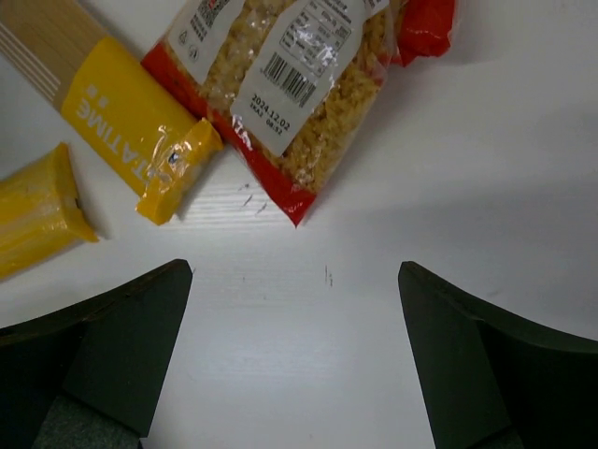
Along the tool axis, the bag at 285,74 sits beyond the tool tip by 12.2 centimeters.
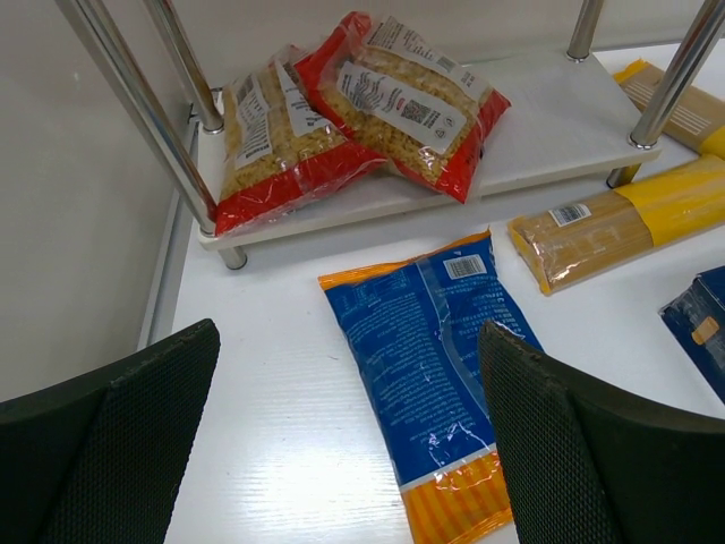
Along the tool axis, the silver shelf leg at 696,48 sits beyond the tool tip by 30.7 centimeters.
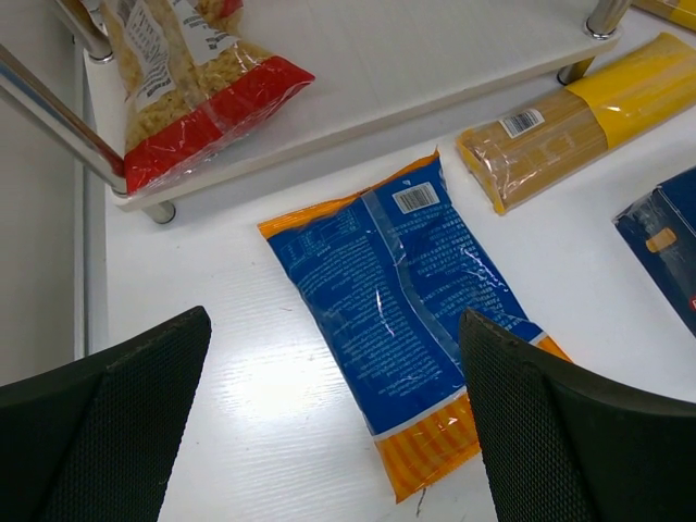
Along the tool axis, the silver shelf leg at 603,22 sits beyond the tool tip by 33.5 centimeters.
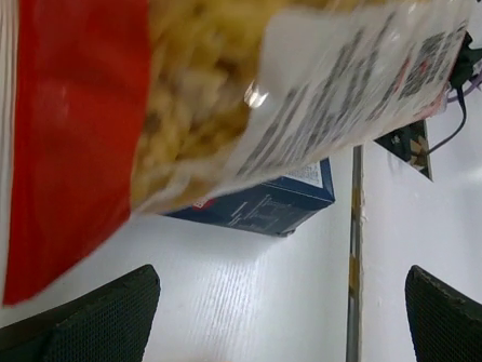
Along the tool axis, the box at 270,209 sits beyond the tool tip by 14.4 centimeters.
